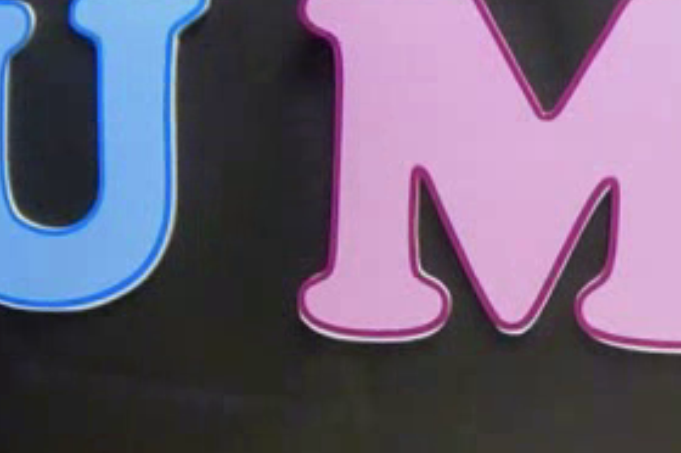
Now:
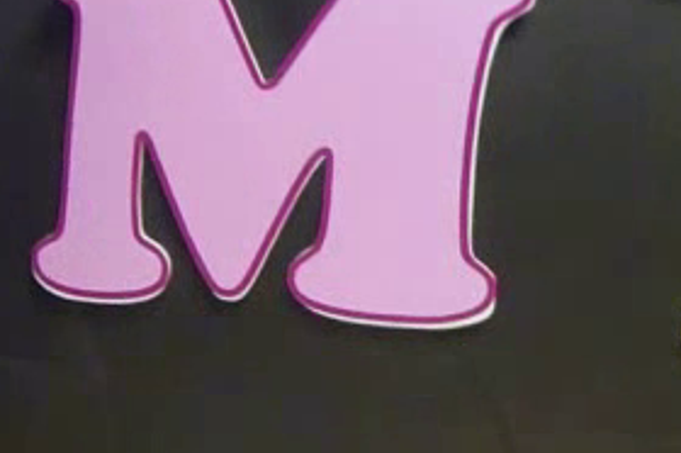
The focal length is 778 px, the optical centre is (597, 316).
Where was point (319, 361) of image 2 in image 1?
[602, 391]
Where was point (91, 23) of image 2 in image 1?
[352, 57]
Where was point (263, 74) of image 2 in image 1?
[543, 105]
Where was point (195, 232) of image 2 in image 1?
[477, 266]
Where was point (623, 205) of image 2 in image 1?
out of view
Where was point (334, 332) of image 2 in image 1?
[620, 361]
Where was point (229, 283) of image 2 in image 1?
[514, 316]
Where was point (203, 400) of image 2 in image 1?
[481, 435]
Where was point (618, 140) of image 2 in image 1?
out of view
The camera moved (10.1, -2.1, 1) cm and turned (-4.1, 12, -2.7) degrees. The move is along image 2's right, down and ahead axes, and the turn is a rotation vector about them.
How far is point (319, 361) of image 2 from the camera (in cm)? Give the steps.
Match in image 1: (602, 391)
Lens distortion: too large to triangulate
Estimated depth ≈ 59.8 cm
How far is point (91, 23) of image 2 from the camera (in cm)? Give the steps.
Match in image 1: (352, 57)
Lens distortion: too large to triangulate
Estimated depth ≈ 46.4 cm
